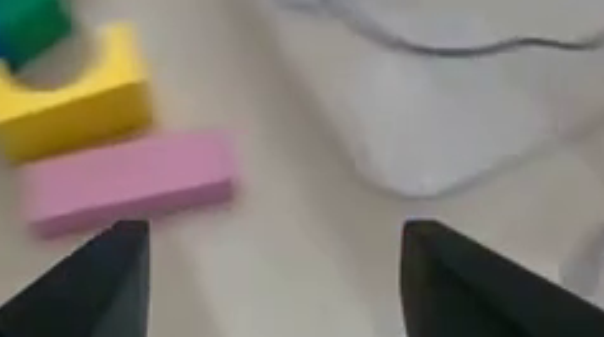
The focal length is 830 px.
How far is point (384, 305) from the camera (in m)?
0.28
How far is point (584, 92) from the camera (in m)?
0.31
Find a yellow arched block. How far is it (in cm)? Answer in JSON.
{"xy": [44, 125], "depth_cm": 30.4}
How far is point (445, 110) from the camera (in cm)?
31.0
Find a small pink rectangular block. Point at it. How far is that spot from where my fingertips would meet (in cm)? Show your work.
Where the fingertips would meet: at (281, 247), depth ≈ 10.9 cm
Small pink rectangular block: at (145, 178), depth ≈ 29.4 cm
Forward = object depth − fingertip depth = 29.4 − 10.9 = 18.5 cm
Right of the fingertips ≈ -3.0 cm
Down from the fingertips ≈ 0.7 cm
Distance = √(forward² + right² + down²) = √(18.5² + (-3.0)² + 0.7²) = 18.8 cm
